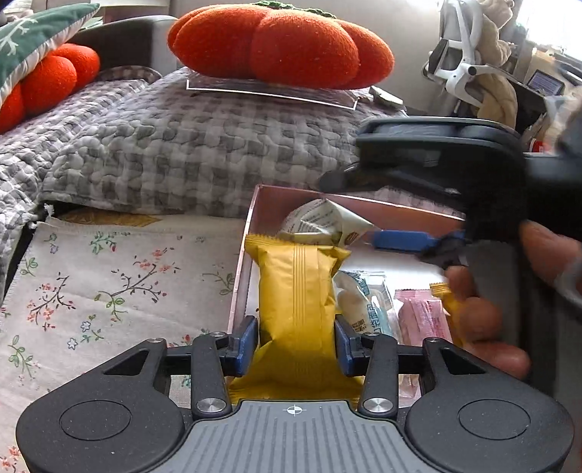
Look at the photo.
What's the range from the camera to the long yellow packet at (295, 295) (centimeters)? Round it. Approximately 15 centimeters.
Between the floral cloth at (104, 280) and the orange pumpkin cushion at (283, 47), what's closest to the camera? The floral cloth is the nearer one.
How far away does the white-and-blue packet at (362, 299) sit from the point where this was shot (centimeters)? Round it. I'd estimate 21 centimeters.
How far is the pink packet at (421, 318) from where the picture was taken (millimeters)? Somewhere near 199 millimeters.
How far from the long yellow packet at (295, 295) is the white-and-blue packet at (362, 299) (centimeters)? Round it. Just about 8 centimeters.
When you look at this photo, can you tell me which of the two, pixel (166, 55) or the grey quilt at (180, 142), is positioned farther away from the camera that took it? I think pixel (166, 55).
